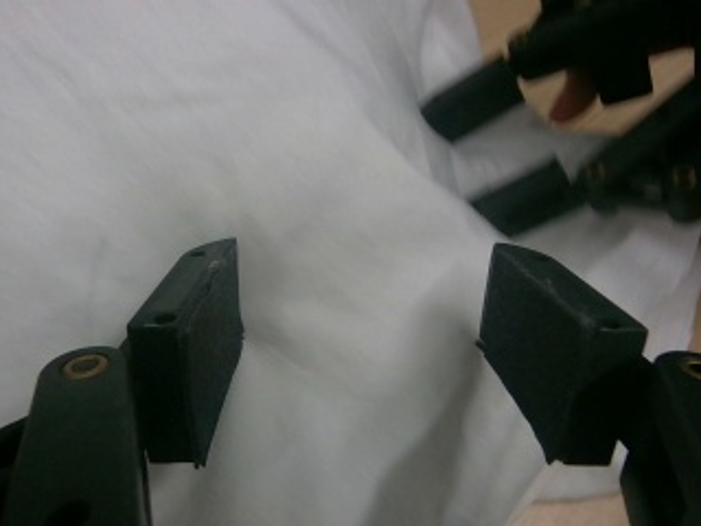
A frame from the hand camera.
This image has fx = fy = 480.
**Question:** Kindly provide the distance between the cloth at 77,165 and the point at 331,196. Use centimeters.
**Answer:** approx. 9.2 cm

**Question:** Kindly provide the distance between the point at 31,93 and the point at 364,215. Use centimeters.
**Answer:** approx. 13.6 cm

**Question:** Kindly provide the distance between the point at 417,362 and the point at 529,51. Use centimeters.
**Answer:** approx. 13.3 cm

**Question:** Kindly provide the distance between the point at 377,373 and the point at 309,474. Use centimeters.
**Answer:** approx. 3.4 cm

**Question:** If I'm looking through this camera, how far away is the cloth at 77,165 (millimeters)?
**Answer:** approx. 165 mm

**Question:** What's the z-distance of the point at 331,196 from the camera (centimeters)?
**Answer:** approx. 16.5 cm

